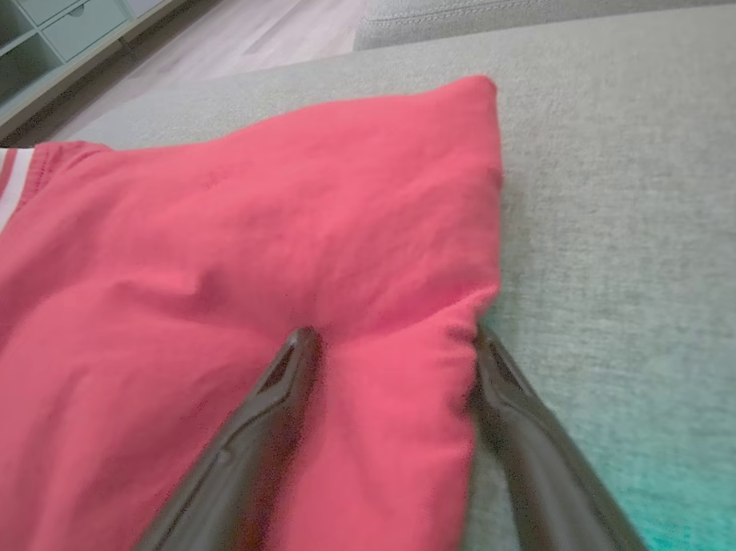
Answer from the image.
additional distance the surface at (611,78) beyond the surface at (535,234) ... 4 cm
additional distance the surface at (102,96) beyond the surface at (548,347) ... 184 cm
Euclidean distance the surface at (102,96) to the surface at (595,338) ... 240 cm
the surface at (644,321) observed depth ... 8 cm
